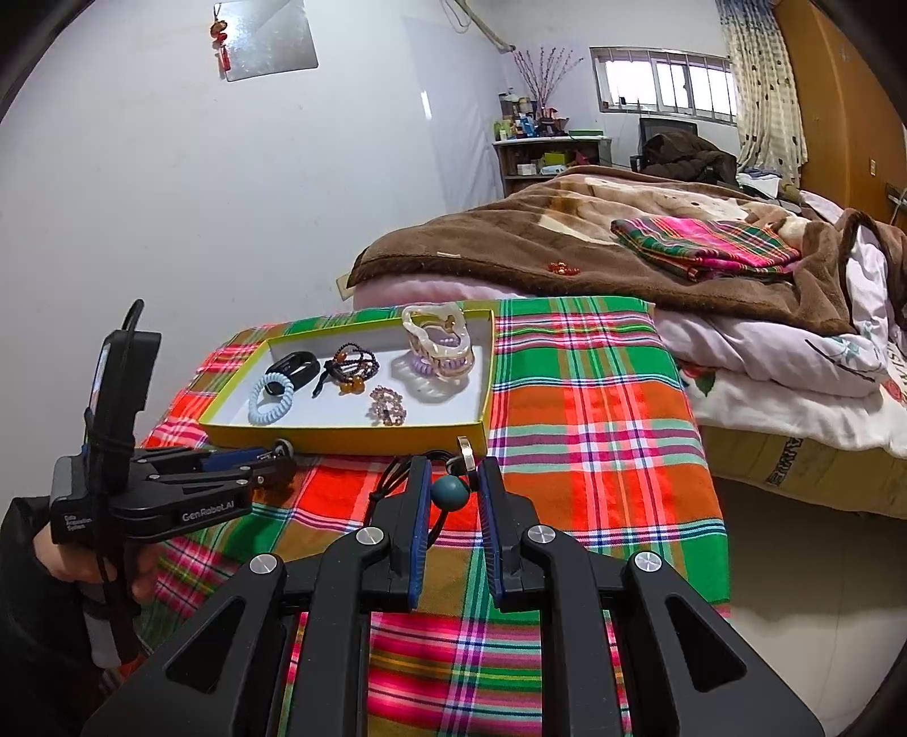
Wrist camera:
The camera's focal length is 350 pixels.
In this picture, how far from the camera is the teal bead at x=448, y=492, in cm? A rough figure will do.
It's about 11 cm away.

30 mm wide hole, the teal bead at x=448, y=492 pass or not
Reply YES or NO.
YES

